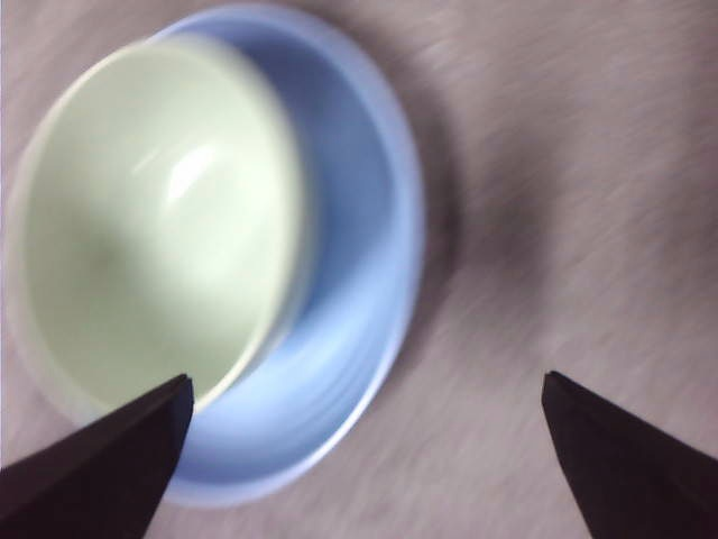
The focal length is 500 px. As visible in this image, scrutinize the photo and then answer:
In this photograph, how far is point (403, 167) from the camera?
0.186 m

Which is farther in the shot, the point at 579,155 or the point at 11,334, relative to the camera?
the point at 11,334

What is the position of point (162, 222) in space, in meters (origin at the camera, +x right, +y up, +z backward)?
(-0.099, 0.022, -0.245)

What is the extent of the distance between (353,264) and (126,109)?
11.6cm

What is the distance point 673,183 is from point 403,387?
12.3cm

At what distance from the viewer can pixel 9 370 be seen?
30.4 centimetres

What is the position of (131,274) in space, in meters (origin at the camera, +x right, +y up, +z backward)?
(-0.112, -0.003, -0.241)

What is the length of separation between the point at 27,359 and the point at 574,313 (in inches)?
11.79

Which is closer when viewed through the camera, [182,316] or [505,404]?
[505,404]

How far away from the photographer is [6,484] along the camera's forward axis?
0.248 feet

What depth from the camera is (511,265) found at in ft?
0.627

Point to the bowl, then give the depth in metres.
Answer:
(147, 225), 0.244 metres

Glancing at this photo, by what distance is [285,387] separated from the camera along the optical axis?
22.5cm

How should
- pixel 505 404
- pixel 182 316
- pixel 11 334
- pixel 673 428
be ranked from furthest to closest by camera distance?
1. pixel 11 334
2. pixel 182 316
3. pixel 505 404
4. pixel 673 428

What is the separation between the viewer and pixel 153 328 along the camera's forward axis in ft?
0.764

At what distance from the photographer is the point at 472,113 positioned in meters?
0.201

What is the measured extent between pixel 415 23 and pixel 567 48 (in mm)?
63

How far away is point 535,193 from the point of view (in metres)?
0.189
